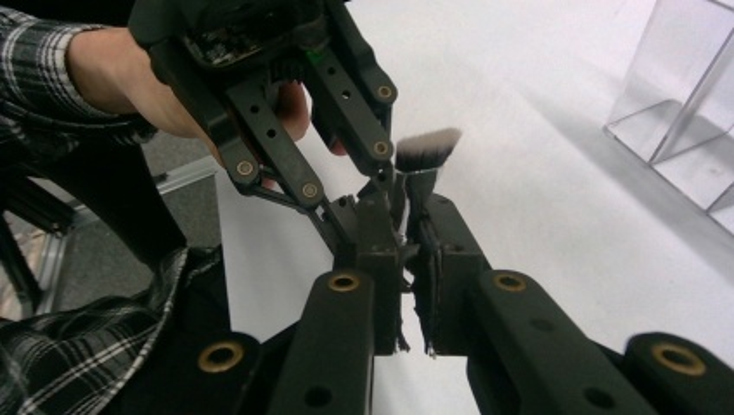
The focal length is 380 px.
In the real scene, the surface at (565, 89) and the surface at (440, 289) are separated by 27.9 centimeters, point to point.
Taking depth into account, the surface at (371, 153) and the surface at (225, 151) are 5.0 centimeters apart.
The camera depth at the surface at (371, 153) is 13.8 centimeters.
Looking at the surface at (693, 37) and the surface at (428, 54), the camera sits closer to the surface at (693, 37).
By my estimate, the surface at (565, 89) is 29.4 centimeters from the camera.
distance from the surface at (99, 313) to the surface at (428, 54) is roughly 36.9 centimeters
From the lens, the surface at (99, 313) is about 31.6 centimeters away.
Out of the surface at (440, 289) and the surface at (225, 151), the one further from the camera is the surface at (225, 151).
